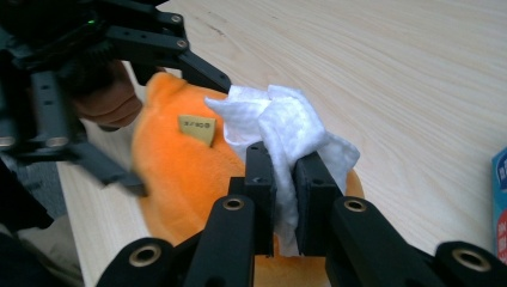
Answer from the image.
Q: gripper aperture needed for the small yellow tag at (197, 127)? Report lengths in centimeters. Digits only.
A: 1.0
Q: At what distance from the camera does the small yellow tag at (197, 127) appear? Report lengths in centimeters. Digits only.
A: 11.7
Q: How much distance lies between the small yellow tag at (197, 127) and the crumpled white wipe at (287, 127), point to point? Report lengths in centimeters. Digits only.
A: 4.3
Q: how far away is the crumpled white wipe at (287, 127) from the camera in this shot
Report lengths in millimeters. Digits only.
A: 95
